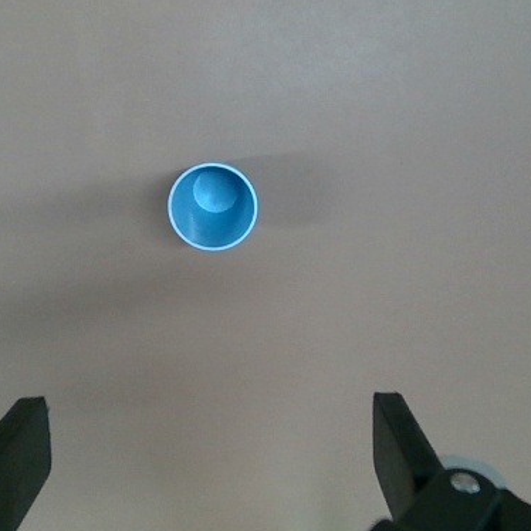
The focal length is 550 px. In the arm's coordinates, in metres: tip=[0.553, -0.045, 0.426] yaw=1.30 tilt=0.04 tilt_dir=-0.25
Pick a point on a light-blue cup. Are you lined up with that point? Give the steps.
Light-blue cup: pixel (213, 205)
Going straight down, the gripper lands at: (233, 199)
Offset right in the picture ~ -0.020 m
Offset up in the picture ~ -0.007 m
Picture right, in the arm's axes = (cos(yaw), sin(yaw)) = (cos(1.30), sin(1.30)) = (0.267, 0.964)
Picture up, in the arm's axes = (-sin(yaw), cos(yaw)) = (-0.964, 0.267)
Move = offset right * picture right + offset up * picture up = -0.020 * (0.267, 0.964) + (-0.007) * (-0.964, 0.267) = (0.001, -0.021) m
Target = tip + move = (0.553, -0.045) + (0.001, -0.021) = (0.554, -0.066) m
Length of the move = sqrt(0.001**2 + (-0.021)**2) = 0.021 m
Lined up (within 0.02 m)? 0.021 >= 0.02, so no
